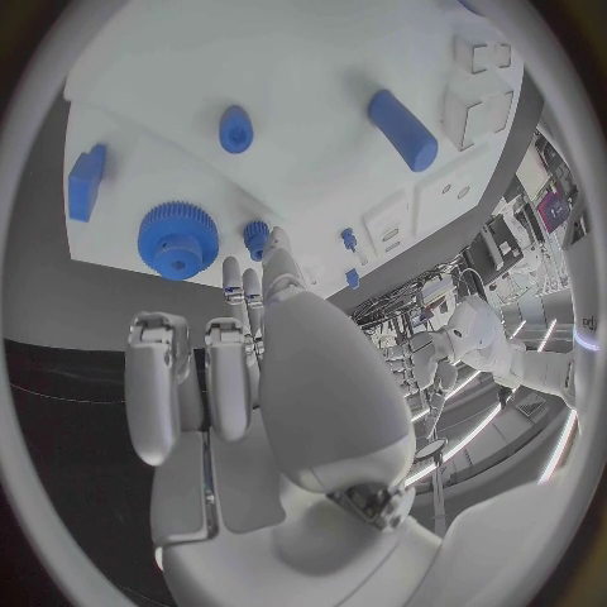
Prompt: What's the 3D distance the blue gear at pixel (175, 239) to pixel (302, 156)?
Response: 0.089m

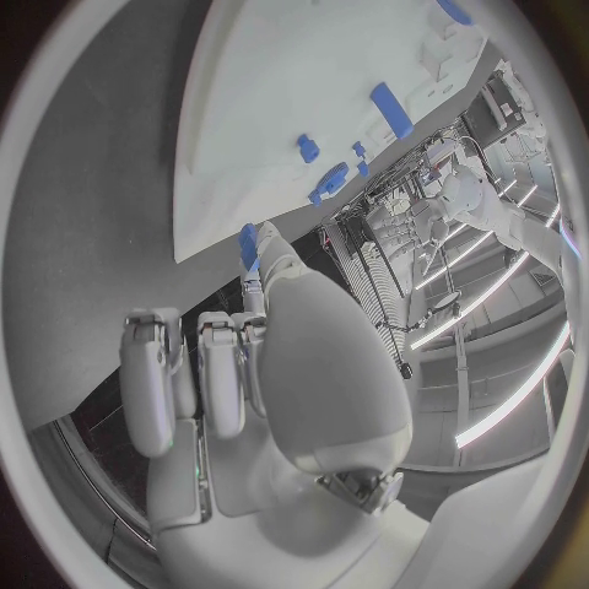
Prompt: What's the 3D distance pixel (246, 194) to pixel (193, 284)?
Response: 0.192m

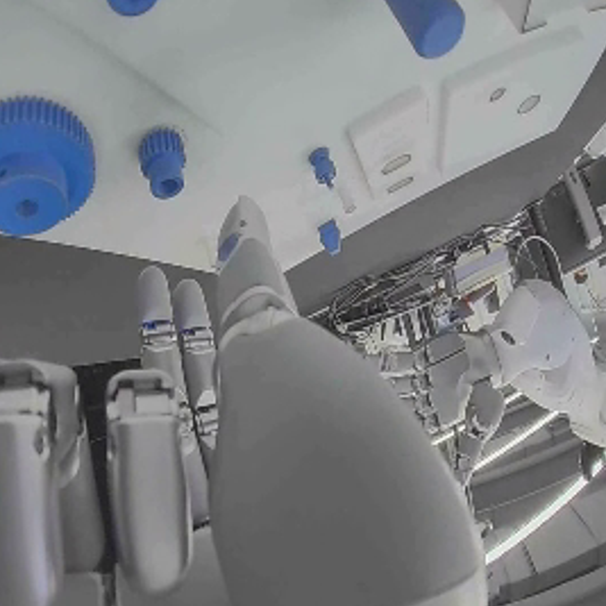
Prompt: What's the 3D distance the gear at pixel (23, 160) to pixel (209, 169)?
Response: 0.099m

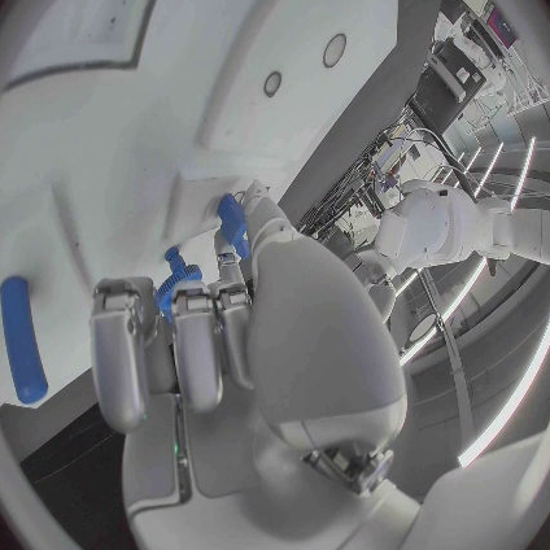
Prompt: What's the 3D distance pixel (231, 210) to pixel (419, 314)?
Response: 5.011m

